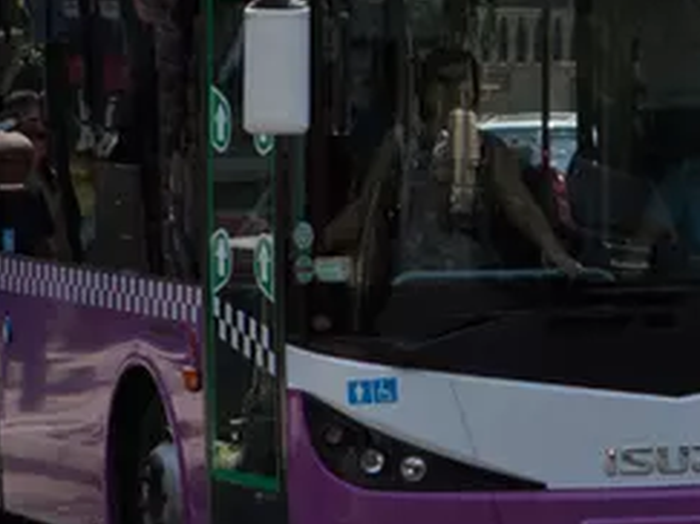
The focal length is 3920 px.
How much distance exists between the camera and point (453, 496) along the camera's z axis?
12393 millimetres

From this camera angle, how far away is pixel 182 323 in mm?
13315

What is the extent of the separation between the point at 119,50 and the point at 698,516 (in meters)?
2.88

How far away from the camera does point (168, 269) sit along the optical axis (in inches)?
531

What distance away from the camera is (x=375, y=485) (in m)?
12.3

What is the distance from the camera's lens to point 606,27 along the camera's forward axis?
496 inches

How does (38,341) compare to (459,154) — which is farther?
(38,341)

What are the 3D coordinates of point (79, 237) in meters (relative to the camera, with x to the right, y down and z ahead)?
(-1.01, -0.09, 14.54)

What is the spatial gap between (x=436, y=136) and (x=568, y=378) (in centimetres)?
88

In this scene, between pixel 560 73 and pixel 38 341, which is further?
pixel 38 341

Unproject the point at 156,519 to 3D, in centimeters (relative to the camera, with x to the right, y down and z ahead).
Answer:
(-68, 91, 1385)

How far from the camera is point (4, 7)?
1537 cm

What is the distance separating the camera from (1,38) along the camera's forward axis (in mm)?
15403

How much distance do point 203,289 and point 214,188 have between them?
0.35 metres

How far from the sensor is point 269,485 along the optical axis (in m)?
12.7

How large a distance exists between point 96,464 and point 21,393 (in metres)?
1.04

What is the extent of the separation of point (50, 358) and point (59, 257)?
407 mm

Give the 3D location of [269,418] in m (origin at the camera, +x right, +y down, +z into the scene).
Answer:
(-0.26, 0.51, 12.65)

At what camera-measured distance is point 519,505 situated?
12422 millimetres

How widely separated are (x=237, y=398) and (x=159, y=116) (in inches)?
47.5
